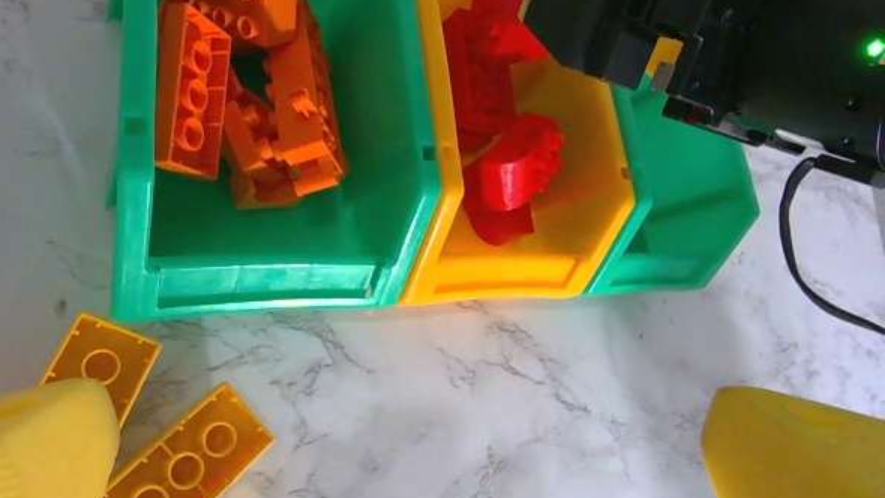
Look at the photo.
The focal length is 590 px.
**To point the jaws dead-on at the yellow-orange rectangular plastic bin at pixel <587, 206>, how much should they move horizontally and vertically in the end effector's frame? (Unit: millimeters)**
right 95, then down 73

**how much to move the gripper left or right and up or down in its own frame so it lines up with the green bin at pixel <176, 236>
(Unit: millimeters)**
left 104, then down 57

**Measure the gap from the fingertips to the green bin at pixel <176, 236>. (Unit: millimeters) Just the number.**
194

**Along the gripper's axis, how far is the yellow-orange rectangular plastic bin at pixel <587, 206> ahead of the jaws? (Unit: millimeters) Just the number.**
216

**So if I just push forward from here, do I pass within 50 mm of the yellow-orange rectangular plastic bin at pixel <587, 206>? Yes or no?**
No.

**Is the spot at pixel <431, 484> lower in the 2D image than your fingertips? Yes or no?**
Yes.

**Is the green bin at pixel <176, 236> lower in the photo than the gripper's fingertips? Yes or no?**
No.

